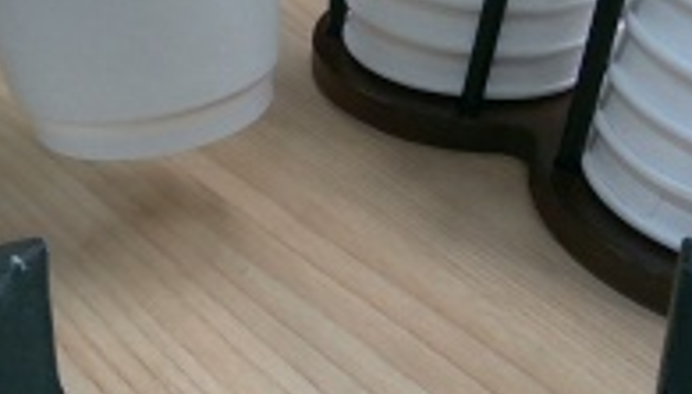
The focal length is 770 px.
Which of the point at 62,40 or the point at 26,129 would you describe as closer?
the point at 62,40

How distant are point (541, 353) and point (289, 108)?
123 mm

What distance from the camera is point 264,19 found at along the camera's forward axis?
18.2 cm

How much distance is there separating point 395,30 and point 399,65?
0.037ft

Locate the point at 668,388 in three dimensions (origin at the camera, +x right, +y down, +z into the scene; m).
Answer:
(0.038, 0.023, 0.094)

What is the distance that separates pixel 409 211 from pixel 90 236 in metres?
0.089

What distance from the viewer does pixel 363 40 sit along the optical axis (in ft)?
0.847

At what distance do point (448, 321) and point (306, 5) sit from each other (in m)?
0.185

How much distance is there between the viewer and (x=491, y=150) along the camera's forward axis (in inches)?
9.78

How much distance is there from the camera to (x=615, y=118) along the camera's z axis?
0.203 meters

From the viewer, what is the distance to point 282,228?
0.212 meters

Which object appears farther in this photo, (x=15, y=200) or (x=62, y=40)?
(x=15, y=200)

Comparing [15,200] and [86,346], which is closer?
[86,346]

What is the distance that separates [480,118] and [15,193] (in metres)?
0.141

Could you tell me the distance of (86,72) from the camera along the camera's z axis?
0.549ft

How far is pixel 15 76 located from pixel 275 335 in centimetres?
8.5

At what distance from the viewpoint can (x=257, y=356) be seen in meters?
0.175

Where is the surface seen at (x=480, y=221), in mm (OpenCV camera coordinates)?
(38, 7, 222)

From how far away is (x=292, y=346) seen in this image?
0.587 ft

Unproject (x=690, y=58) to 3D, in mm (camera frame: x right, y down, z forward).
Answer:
(76, -31, 179)

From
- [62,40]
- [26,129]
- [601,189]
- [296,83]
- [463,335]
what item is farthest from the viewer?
[296,83]

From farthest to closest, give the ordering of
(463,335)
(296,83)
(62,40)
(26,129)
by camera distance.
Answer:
(296,83) → (26,129) → (463,335) → (62,40)

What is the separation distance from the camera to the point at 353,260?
0.204m
